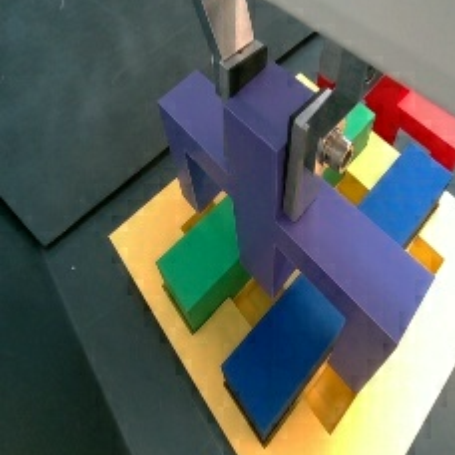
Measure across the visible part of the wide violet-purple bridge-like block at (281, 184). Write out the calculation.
Real span: about 15.4 cm
Edge pixels: (190, 77), (403, 327)
Span in the image = sqrt((403 - 190)^2 + (327 - 77)^2) = 328 px
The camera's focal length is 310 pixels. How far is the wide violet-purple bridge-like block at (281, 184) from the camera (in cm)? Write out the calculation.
Distance = focal length * real span / span in the image = 310 * 15.4 / 328 = 14.6 cm
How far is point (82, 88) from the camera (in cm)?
31.4
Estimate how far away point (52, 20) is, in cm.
29.8
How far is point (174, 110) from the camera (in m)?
0.179
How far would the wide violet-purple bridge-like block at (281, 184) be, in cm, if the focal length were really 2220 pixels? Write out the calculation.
Distance = focal length * real span / span in the image = 2220 * 15.4 / 328 = 104.2 cm
